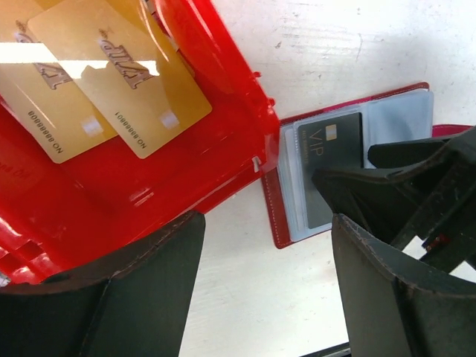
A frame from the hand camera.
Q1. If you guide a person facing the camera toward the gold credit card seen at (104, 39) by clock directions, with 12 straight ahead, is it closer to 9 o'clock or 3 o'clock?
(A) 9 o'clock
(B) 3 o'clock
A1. (B)

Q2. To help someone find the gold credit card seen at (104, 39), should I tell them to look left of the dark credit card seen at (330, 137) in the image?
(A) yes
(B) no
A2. (A)

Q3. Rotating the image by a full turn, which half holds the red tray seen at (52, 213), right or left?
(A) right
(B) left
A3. (B)

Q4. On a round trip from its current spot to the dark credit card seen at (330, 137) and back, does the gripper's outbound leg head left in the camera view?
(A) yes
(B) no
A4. (B)

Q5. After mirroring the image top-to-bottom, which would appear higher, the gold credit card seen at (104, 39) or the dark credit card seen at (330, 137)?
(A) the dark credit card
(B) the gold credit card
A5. (A)

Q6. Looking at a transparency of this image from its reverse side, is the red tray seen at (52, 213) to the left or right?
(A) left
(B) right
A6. (B)

